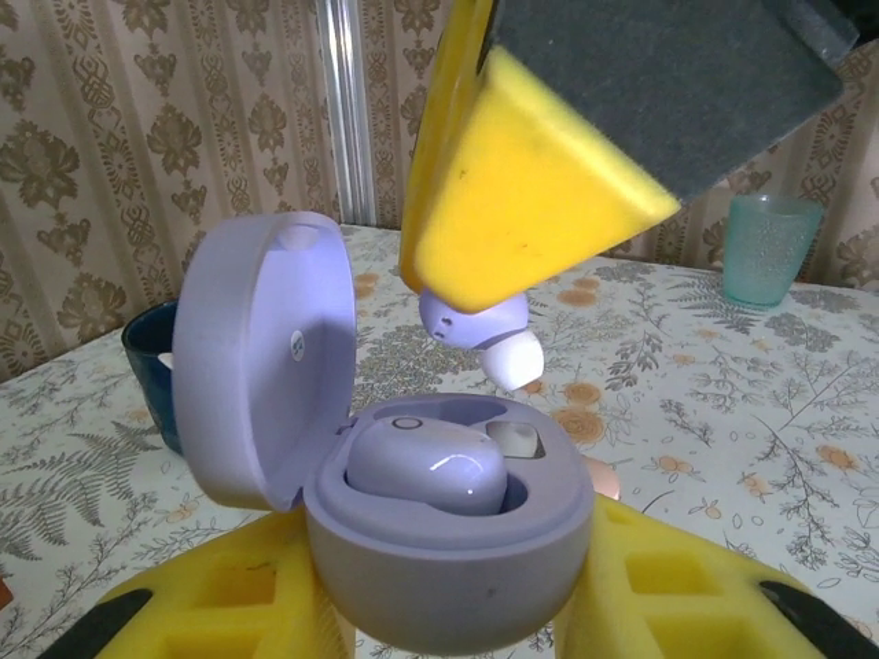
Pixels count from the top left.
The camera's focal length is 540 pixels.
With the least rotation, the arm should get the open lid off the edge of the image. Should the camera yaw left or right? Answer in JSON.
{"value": "right"}
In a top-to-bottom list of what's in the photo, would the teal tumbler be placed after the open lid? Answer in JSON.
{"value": "no"}
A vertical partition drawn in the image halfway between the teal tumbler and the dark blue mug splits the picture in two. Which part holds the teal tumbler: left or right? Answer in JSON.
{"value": "right"}
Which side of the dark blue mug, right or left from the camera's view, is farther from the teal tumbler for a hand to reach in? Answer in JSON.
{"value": "left"}
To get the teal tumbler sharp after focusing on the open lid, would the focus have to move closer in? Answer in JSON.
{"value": "no"}
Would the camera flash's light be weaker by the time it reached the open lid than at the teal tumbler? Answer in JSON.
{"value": "no"}
